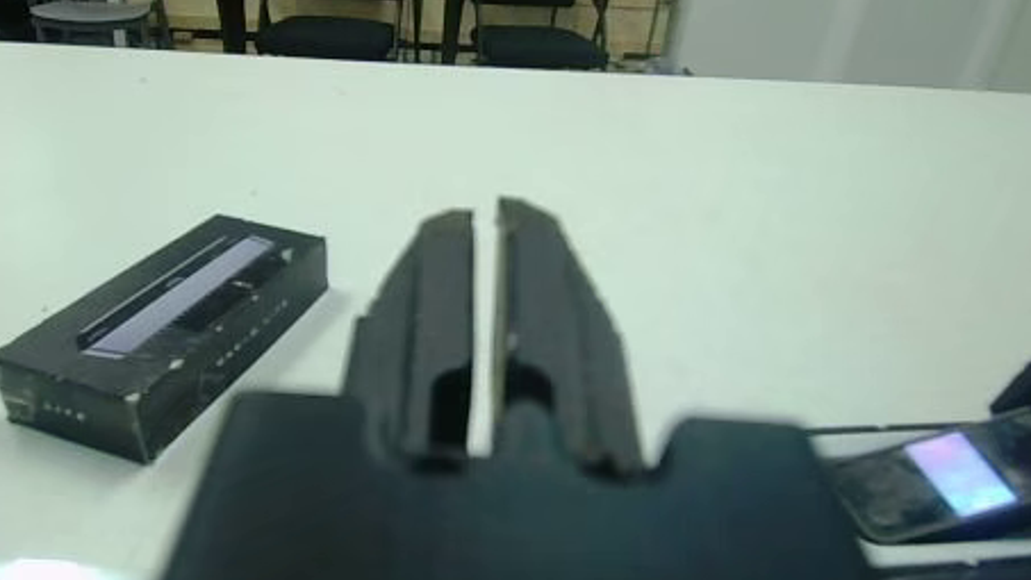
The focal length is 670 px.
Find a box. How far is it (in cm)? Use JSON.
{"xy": [121, 367], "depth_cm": 19.9}
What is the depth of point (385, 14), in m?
2.118
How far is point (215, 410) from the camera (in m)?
0.218
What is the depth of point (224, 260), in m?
0.257
